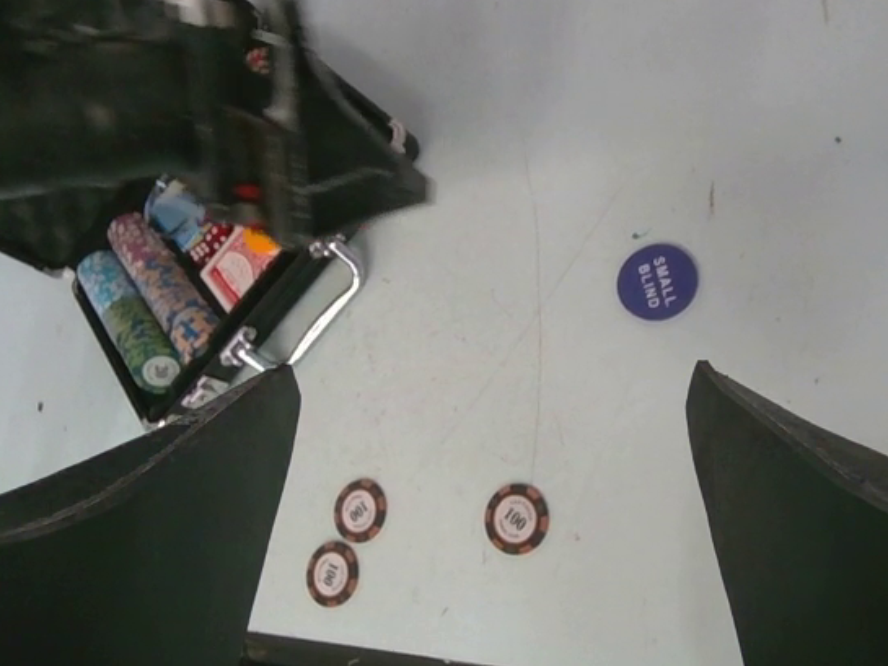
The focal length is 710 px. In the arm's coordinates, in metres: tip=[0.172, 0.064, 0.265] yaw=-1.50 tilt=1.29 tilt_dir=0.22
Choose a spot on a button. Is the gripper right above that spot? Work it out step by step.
Button: at (655, 280)
Spot straight below the gripper: (714, 495)
Gap right in the image: about -0.020 m
Gap up in the image: about 0.125 m
Image right, in the arm's axes = (cos(yaw), sin(yaw)) = (cos(-1.50), sin(-1.50)) = (0.071, -0.997)
Image up, in the arm's axes = (-sin(yaw), cos(yaw)) = (0.997, 0.071)
Move = gap right * image right + gap up * image up = -0.020 * (0.071, -0.997) + 0.125 * (0.997, 0.071) = (0.123, 0.029) m
New position = tip + move = (0.172, 0.064) + (0.123, 0.029) = (0.295, 0.093) m
Length of the move = sqrt(0.123^2 + 0.029^2) = 0.126 m
Lined up (within 0.02 m)? 0.126 >= 0.02, so no
